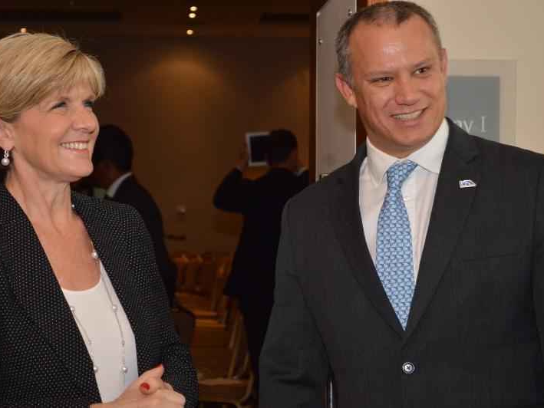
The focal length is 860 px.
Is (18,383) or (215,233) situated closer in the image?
(18,383)

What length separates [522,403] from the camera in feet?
6.76

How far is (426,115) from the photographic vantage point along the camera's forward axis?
2193 millimetres

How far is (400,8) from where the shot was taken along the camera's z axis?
2321mm

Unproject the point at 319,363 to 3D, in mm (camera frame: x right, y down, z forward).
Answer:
(133, 446, 2406)

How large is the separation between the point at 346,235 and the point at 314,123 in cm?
156

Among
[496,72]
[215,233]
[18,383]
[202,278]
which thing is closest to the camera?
[18,383]

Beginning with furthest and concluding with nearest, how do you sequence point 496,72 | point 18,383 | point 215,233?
point 215,233 → point 496,72 → point 18,383

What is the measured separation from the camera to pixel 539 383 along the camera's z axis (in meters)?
2.07

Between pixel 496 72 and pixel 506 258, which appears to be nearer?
pixel 506 258

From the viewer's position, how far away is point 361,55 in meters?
2.32

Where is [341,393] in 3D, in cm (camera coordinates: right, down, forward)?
(18, 50, 225)

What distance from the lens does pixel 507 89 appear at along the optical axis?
299 centimetres

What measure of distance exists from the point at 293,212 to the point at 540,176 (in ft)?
2.25

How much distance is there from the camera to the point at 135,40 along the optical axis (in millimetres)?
12871

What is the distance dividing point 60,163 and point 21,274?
0.30 meters

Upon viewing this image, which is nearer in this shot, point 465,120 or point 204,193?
point 465,120

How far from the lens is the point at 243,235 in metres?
5.77

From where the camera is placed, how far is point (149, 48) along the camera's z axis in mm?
12913

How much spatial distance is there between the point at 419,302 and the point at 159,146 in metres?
11.1

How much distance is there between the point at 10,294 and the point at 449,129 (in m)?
1.20

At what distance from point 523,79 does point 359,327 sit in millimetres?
1304

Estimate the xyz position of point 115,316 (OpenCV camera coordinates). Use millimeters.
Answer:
(-405, 291, 2213)
